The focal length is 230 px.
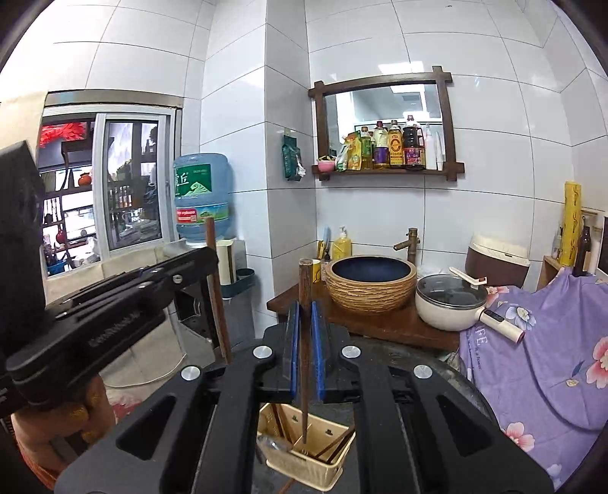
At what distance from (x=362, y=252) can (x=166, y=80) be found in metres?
1.442

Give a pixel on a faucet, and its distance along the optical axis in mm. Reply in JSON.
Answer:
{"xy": [409, 243], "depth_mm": 975}

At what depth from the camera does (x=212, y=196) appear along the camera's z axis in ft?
3.029

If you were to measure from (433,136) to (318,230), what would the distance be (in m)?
0.799

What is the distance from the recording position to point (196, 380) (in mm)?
60

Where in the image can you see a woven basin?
(371, 283)

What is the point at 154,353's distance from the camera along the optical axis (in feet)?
3.157

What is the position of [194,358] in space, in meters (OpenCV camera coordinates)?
(-0.618, 0.636, 1.106)

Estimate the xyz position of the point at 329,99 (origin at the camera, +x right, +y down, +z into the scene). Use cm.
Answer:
(14.0, -80.6, 111.2)

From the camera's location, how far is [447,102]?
30.48 inches

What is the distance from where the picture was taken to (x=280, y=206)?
103.4 centimetres

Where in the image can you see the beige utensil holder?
[327,471]

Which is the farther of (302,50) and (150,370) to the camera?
(302,50)

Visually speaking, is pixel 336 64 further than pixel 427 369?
Yes

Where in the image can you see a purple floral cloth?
[551,342]

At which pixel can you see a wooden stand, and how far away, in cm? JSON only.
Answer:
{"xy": [380, 327], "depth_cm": 74.6}

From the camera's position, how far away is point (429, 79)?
0.777 meters

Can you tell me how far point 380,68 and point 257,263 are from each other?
119.0cm

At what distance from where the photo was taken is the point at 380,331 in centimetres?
72.9

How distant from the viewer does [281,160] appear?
1004mm

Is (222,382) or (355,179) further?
(355,179)

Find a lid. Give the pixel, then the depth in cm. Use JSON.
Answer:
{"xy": [448, 300], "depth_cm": 63.7}

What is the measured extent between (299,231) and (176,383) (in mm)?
1131
